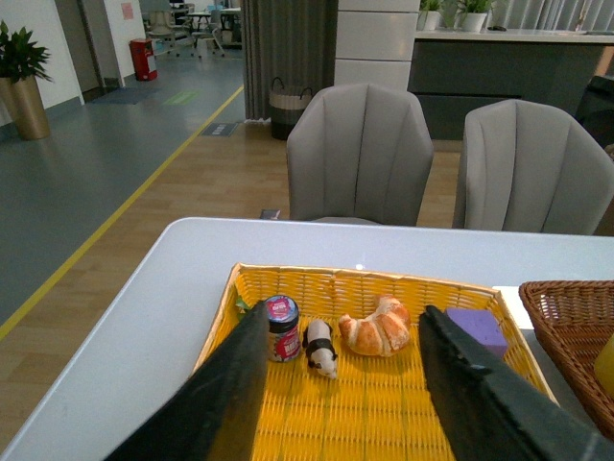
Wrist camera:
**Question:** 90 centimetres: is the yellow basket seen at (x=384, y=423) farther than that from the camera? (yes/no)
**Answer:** no

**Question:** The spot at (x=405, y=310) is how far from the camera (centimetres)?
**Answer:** Close to 50.8 centimetres.

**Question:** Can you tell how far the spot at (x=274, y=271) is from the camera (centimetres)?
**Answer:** The camera is 55.3 centimetres from the spot at (x=274, y=271).

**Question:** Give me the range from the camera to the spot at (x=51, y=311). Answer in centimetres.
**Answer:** Close to 156.0 centimetres.

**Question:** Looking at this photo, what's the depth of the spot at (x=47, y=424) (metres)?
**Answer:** About 0.436 metres from the camera.

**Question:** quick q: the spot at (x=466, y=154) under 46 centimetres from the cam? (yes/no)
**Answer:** no

